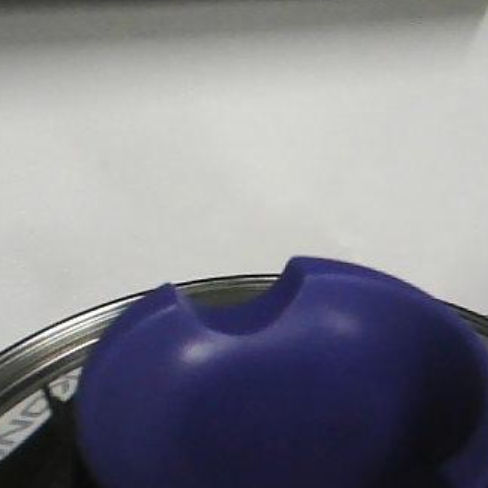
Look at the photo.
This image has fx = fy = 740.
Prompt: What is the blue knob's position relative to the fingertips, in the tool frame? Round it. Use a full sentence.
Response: Head 0 centimetres to the right, 1 centimetre up and 1 centimetre back.

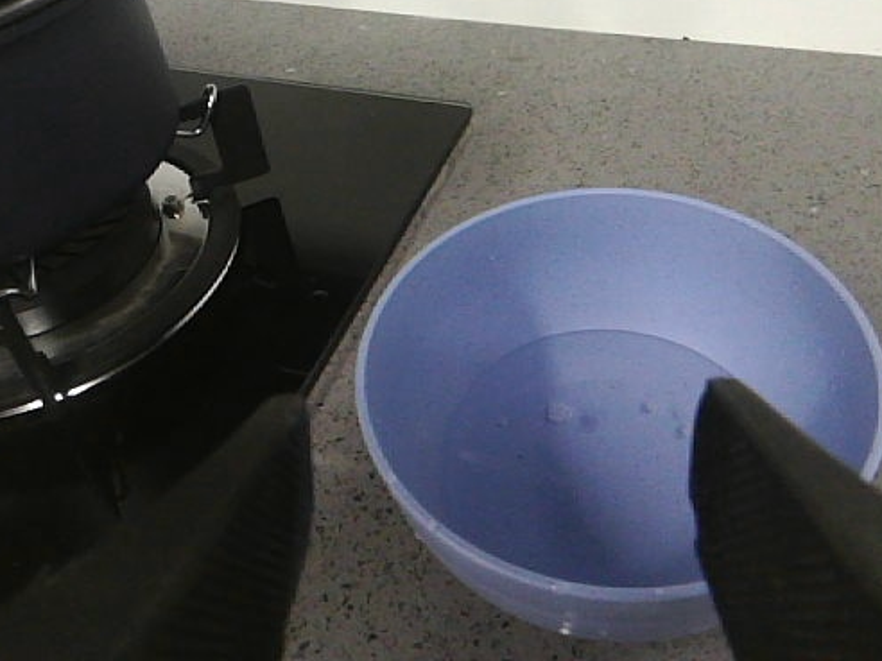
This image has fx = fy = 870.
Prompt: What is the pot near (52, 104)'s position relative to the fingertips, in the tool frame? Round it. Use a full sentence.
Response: Head 14 centimetres to the left, 0 centimetres up and 18 centimetres forward.

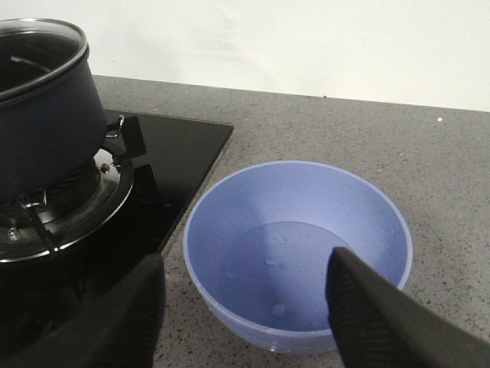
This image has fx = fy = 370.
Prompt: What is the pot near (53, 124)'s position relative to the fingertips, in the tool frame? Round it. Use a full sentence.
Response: Head 14 centimetres to the left, 1 centimetre up and 18 centimetres forward.

